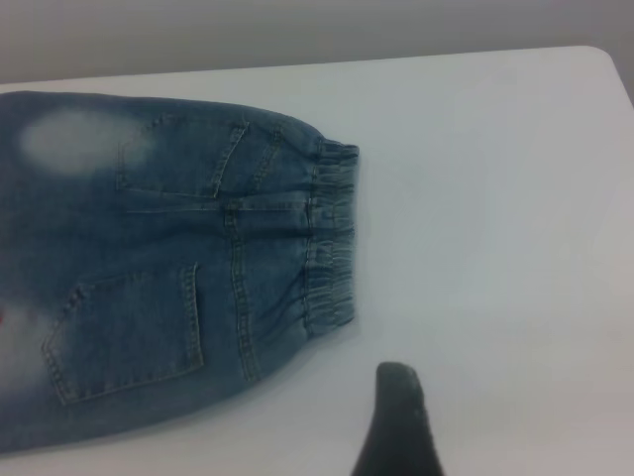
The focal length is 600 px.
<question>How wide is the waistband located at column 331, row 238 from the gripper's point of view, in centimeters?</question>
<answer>3.7 centimeters or so.</answer>
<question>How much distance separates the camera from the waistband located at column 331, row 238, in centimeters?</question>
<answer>It's roughly 53.6 centimeters from the lens.</answer>
